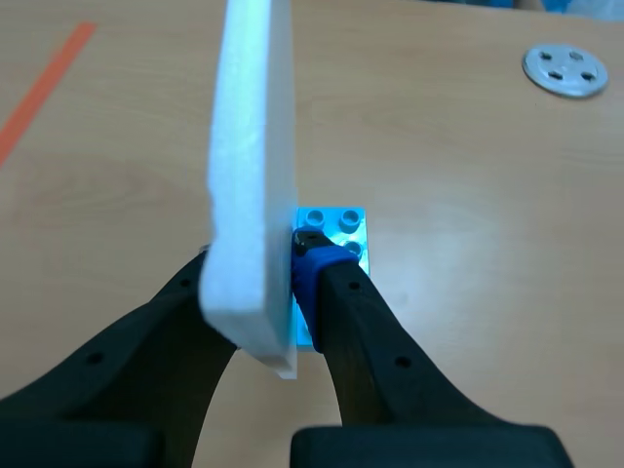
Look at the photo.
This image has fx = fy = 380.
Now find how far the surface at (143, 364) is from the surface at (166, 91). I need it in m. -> approximately 0.331 m
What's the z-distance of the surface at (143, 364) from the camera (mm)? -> approximately 70 mm
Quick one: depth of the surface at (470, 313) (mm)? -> approximately 260 mm
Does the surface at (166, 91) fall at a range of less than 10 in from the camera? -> no
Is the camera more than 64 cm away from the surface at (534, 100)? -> no
